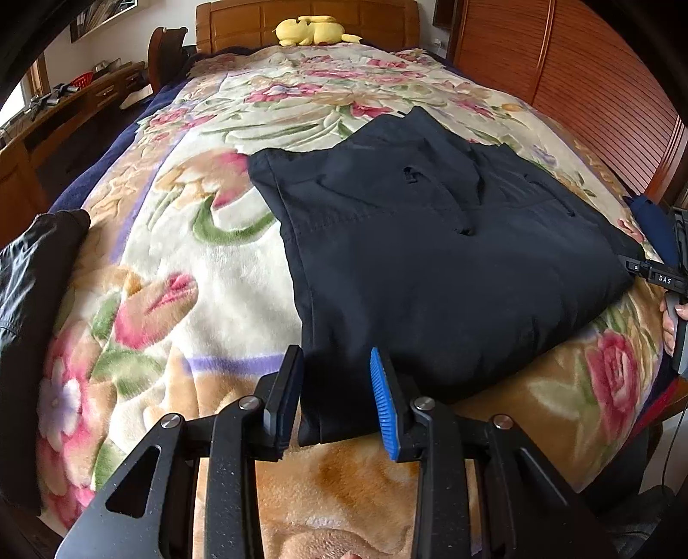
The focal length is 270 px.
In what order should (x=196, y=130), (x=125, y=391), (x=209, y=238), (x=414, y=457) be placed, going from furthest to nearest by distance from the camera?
(x=196, y=130)
(x=209, y=238)
(x=125, y=391)
(x=414, y=457)

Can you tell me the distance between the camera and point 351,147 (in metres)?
0.254

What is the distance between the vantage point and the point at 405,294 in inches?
5.75

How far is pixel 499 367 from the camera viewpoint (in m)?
0.129

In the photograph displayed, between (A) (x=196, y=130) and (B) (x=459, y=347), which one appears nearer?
(B) (x=459, y=347)

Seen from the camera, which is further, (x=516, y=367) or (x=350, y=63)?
(x=350, y=63)

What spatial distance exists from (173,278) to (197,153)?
242 mm

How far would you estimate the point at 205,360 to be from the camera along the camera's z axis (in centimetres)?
14.4

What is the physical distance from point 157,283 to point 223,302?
2.87 inches

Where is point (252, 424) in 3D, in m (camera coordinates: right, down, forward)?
(-0.026, 0.041, 0.070)

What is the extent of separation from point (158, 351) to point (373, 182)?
214mm

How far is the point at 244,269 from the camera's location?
20.3 centimetres

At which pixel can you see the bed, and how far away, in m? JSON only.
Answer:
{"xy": [206, 267], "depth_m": 0.203}

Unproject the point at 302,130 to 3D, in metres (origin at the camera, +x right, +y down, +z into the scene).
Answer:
(-0.055, -0.247, 0.360)

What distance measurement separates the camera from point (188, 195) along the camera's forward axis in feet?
0.860

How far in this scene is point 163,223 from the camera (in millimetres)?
235

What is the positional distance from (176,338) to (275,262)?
97mm

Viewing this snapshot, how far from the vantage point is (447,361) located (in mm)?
127
